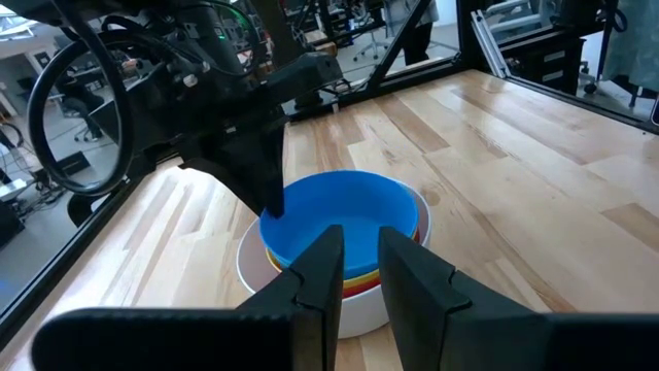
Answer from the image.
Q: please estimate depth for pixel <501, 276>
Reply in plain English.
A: 25.4 centimetres, roughly.
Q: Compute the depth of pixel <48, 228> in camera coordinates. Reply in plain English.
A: Roughly 248.8 centimetres.
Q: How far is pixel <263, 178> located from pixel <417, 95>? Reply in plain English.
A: roughly 48.7 centimetres
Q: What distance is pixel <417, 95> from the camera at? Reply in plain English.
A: I'd say 65.1 centimetres.
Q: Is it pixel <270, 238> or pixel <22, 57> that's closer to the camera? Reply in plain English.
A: Pixel <270, 238>.
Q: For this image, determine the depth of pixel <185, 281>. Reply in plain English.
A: Depth: 35.0 centimetres.
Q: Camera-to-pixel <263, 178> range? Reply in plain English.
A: I'd say 25.3 centimetres.
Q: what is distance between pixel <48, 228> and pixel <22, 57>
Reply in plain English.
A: ~188.9 centimetres
